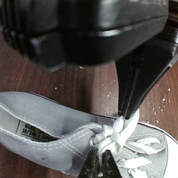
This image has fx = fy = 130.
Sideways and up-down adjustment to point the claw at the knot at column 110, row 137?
0.8 centimetres right and 1.0 centimetres up
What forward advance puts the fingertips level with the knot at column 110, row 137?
1.1 centimetres
